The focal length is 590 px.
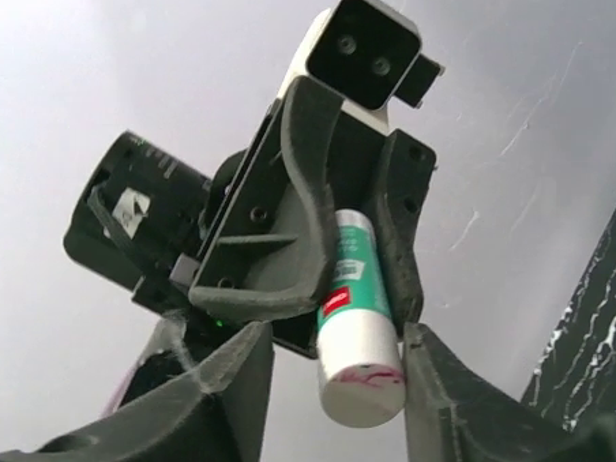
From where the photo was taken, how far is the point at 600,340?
1.974ft

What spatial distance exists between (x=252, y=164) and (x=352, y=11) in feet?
0.29

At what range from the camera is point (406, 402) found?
0.13 meters

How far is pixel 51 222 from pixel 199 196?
44.9cm

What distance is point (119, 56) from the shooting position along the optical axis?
2.158ft

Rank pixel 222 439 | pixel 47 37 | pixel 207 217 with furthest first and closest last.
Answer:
pixel 47 37 > pixel 207 217 > pixel 222 439

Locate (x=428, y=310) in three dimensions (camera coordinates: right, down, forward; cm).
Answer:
(15.2, 10.0, 72.9)

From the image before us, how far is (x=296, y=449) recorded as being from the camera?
750 mm

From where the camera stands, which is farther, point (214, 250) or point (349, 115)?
point (349, 115)

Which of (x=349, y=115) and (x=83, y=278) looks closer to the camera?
(x=349, y=115)

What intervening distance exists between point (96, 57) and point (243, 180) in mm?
490

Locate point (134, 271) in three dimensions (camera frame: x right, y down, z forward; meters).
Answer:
(-0.087, 0.021, 0.309)

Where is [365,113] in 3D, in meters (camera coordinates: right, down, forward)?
(0.028, -0.054, 0.278)

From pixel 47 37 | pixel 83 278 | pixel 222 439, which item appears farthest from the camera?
pixel 83 278

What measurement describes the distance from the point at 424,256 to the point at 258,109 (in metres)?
0.26

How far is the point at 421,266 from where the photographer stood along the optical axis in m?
0.72

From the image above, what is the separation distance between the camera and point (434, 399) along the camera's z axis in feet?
0.30

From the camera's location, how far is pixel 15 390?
2.350 feet

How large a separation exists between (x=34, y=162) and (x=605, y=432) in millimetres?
717

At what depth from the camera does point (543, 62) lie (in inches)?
26.91

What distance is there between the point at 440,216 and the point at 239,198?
51.7 cm

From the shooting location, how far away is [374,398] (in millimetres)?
133
